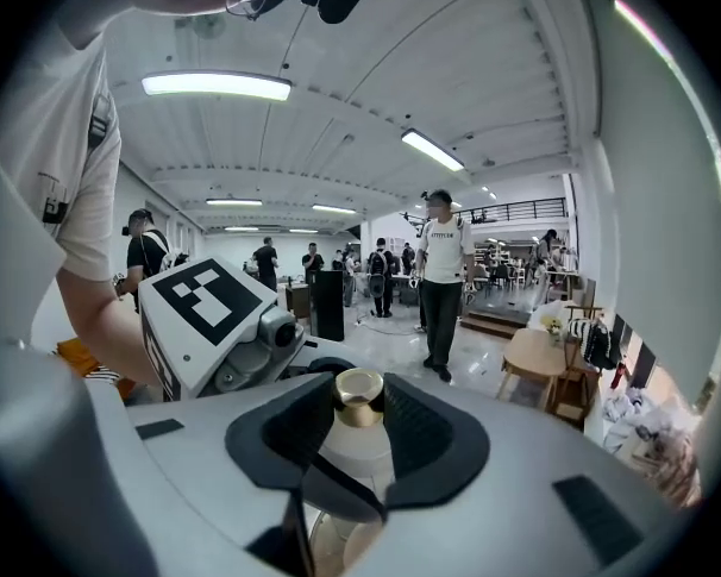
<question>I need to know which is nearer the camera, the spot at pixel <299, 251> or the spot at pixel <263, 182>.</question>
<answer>the spot at pixel <263, 182></answer>
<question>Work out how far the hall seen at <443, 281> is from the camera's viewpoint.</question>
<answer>1.62 m</answer>
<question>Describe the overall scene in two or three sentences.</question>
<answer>This is a wide fisheye view of a bright indoor workspace with white walls and long ceiling lights. Several people are standing around the room, with tables and chairs further back. In the foreground, dark gripper jaws are close to a shiny gold-coloured ring-shaped object.</answer>
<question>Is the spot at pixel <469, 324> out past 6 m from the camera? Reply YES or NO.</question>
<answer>NO</answer>
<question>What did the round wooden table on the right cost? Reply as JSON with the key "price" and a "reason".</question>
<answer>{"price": null, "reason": "The photo doesn't show what the table cost, so I can't tell."}</answer>
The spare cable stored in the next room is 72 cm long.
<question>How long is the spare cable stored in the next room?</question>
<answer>The spare cable is 72 cm long.</answer>
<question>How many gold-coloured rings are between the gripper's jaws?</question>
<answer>There is one gold-coloured ring between the jaws.</answer>
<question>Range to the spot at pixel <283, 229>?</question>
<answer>5.43 m</answer>
